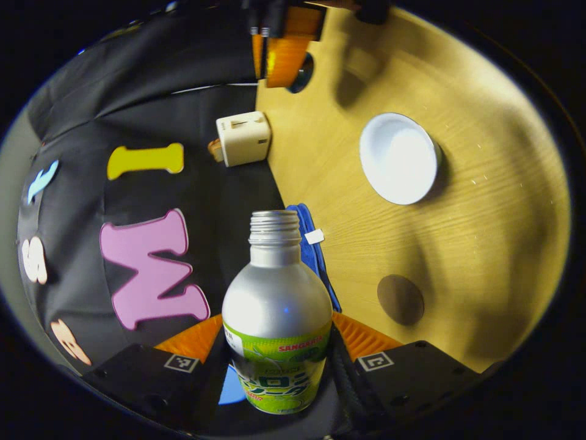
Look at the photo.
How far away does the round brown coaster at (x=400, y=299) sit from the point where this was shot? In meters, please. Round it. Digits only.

0.25

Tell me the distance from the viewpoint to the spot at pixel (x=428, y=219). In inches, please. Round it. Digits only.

7

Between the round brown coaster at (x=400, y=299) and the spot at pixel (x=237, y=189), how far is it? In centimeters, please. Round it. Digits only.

59

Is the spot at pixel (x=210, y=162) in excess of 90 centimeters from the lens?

no

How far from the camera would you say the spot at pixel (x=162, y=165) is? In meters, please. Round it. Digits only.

0.56

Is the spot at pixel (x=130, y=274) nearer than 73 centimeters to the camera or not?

yes

